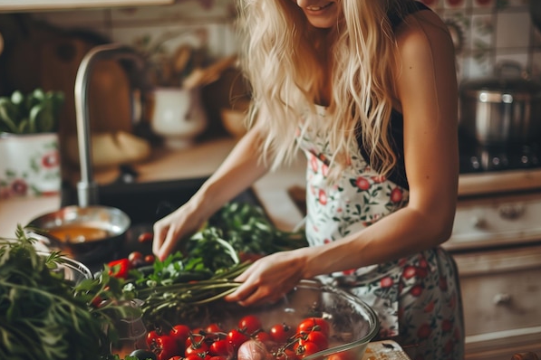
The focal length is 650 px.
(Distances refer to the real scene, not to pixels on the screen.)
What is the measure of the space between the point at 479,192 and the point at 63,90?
1.37m

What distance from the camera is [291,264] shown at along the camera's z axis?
3.38 ft

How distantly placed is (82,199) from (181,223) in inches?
16.1

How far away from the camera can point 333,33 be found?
1.18 metres

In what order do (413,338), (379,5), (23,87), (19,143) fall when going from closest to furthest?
(379,5) → (413,338) → (19,143) → (23,87)

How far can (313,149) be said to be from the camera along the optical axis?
1232 millimetres

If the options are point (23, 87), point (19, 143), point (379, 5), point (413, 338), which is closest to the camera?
point (379, 5)

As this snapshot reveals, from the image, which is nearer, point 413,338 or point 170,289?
point 170,289

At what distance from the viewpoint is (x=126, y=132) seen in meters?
2.25

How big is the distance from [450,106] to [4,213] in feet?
4.02

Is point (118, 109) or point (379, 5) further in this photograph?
point (118, 109)

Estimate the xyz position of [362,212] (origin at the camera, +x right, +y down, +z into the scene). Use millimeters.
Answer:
(170, 59, 1203)

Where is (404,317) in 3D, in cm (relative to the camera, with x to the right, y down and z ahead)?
(25, 25, 120)

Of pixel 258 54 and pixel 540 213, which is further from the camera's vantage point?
pixel 540 213

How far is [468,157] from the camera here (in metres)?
2.08

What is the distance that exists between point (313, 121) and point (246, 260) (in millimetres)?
282

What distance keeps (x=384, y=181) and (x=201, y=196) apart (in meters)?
0.39

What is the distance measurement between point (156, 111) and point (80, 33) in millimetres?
368

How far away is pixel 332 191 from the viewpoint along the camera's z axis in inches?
48.0

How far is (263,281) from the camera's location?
1.01 m

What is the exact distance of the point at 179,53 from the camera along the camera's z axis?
227cm

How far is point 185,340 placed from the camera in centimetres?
93

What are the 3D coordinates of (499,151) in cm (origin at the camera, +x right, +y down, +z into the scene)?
(75, -9, 213)
